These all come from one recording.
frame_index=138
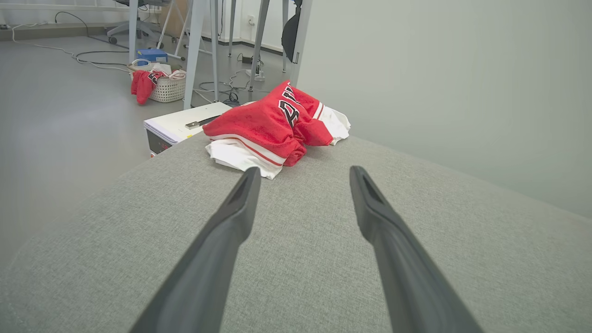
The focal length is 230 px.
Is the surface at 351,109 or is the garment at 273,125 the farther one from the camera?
surface at 351,109

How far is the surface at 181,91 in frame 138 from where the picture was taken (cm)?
129.9

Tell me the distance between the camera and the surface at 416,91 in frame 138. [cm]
61.0

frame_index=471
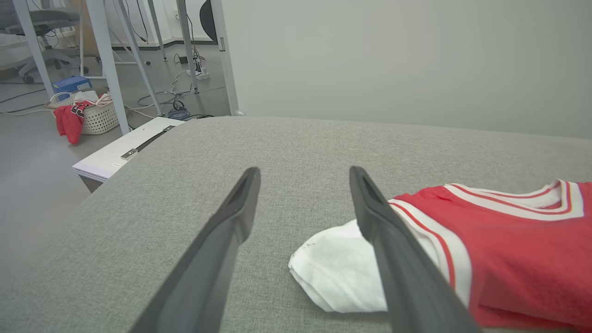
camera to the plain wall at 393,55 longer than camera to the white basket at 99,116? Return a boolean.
false

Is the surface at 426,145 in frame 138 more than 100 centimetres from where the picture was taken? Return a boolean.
false

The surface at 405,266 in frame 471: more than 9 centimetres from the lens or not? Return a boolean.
false

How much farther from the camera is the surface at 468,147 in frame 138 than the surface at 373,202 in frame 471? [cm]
53.3

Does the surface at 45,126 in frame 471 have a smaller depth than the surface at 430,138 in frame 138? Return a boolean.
false

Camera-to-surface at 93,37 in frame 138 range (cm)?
219.4

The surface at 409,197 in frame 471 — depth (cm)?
22.2

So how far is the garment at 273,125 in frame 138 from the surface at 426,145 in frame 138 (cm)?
54.9

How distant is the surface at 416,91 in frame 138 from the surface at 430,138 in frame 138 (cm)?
14.7

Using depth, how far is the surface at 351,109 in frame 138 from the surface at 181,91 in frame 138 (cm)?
105.0

